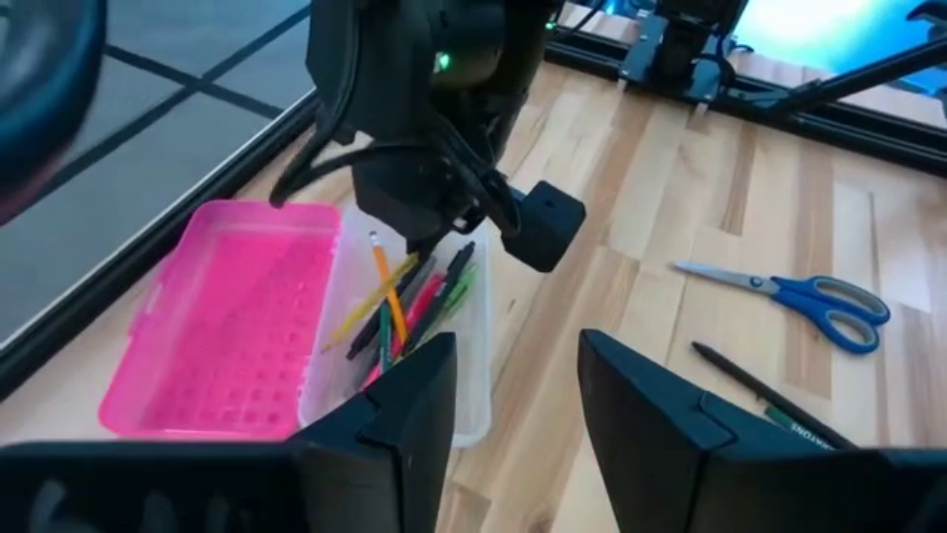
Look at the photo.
**How far laterally do the gripper fingers have to travel to be aligned with the dark pencil seen at column 777, row 400? Tell me briefly.**
23.1 cm right, approximately.

**Along the approach axis only, how far from the fingertips to the dark pencil seen at column 777, row 400? Tell me briefly.**
About 22.7 cm along the axis.

**What's the depth of the yellow pencil seen at column 373, row 236 in this frame? Tell me briefly.**
Estimated at 45.1 cm.

**how far is the yellow pencil seen at column 373, row 236 off the gripper centerline, left or right? Tell me briefly.**
10.8 cm left, more or less.

